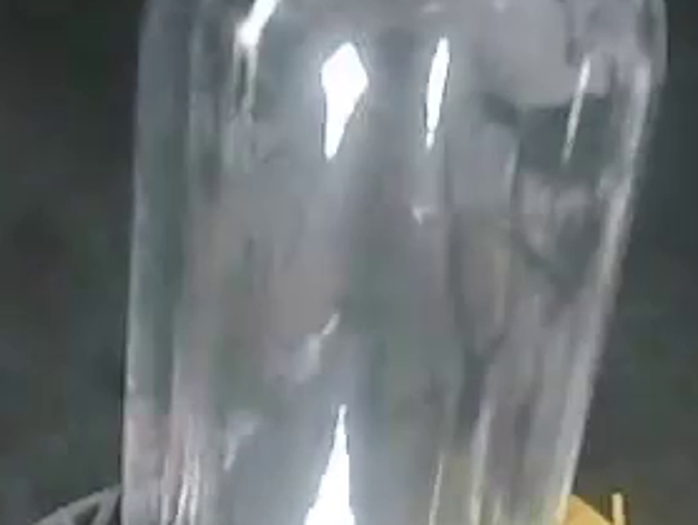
Question: How far is the surface at (x=659, y=352) from where the picture was taken? [centimetres]
Answer: Roughly 19.3 centimeters.

Question: Which one is farther, camera-wise: the surface at (x=76, y=405) or the surface at (x=408, y=498)?
Answer: The surface at (x=76, y=405) lies farther out.

Question: Camera distance of the surface at (x=91, y=420)? [centimetres]
Answer: 18.5 centimeters from the camera.

